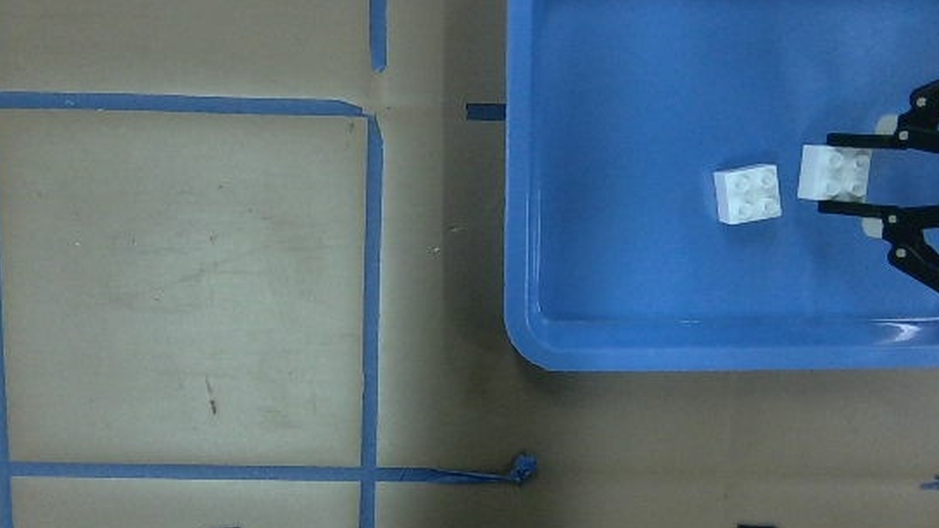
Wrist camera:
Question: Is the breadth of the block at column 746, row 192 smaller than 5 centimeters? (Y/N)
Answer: Y.

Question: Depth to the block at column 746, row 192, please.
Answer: About 19.3 inches.

